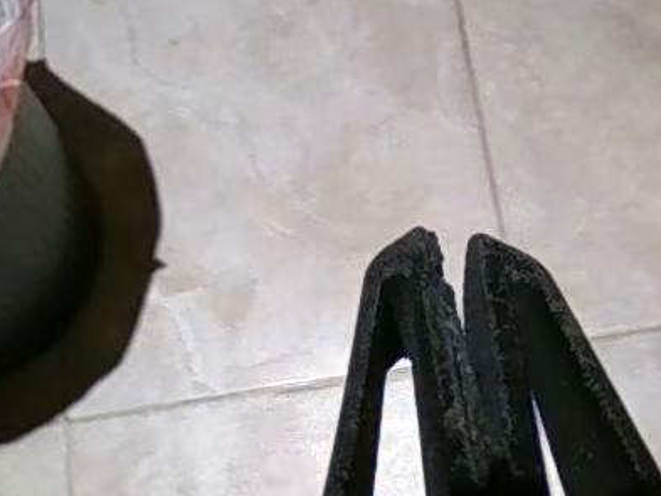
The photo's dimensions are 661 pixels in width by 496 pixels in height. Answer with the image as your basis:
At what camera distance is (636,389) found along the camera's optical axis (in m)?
0.68

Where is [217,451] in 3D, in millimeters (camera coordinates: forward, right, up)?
(692, -71, -130)

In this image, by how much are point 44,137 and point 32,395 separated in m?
0.18

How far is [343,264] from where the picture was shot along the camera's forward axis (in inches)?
28.64

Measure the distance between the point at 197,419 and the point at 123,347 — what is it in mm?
72

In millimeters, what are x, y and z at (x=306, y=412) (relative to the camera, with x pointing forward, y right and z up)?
(694, -14, -106)

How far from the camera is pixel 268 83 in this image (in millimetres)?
777

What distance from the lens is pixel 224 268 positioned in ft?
2.41

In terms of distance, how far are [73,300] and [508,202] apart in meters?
0.29

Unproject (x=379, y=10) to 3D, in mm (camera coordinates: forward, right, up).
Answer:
(783, 36, 167)

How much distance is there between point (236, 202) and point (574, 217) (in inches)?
8.95

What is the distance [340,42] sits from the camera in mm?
779

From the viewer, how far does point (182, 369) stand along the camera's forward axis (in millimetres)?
715

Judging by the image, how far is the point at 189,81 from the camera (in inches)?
30.92

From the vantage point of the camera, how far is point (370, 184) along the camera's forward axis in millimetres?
741

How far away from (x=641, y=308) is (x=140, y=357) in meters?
0.33

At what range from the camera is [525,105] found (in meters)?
0.75
